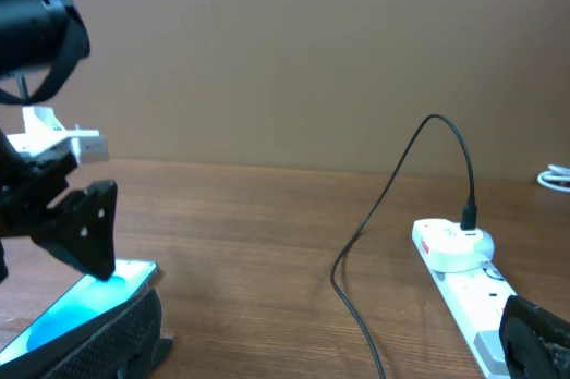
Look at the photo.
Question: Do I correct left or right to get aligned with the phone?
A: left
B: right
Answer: A

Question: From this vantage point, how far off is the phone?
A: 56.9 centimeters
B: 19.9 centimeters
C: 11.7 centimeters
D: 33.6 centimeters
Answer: D

